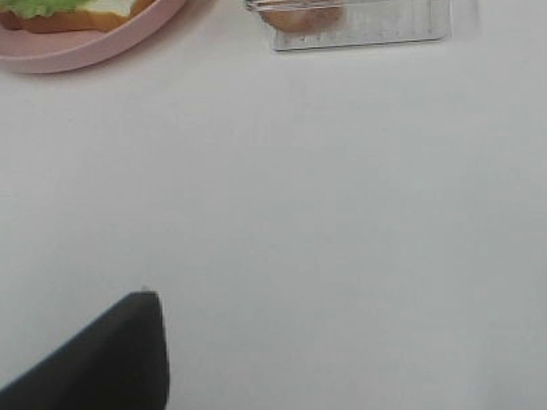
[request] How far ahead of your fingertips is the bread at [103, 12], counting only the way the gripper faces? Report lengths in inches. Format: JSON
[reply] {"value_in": 14.8}
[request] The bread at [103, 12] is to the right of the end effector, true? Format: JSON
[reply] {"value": false}
